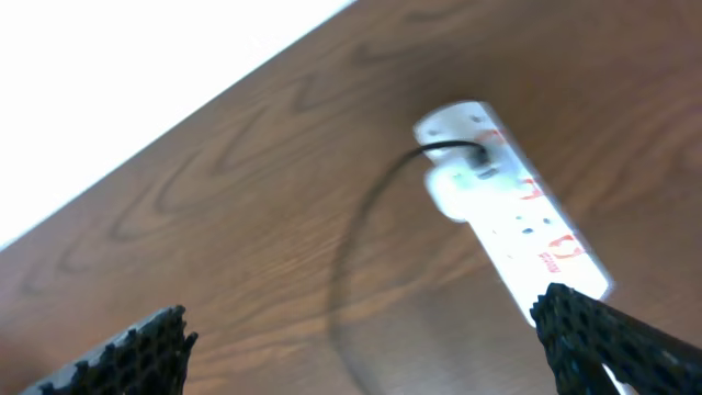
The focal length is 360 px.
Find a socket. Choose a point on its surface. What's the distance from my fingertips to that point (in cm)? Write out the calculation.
Where the fingertips would meet: pixel (346, 326), depth ≈ 9.5 cm
Socket: pixel (498, 198), depth ≈ 30.1 cm
Forward = object depth − fingertip depth = 30.1 − 9.5 = 20.6 cm
Right of the fingertips ≈ 12.8 cm
Down from the fingertips ≈ -3.3 cm
Distance = √(forward² + right² + down²) = √(20.6² + 12.8² + (-3.3)²) = 24.5 cm
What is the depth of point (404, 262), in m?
0.347
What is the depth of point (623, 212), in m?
0.291
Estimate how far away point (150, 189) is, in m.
0.499
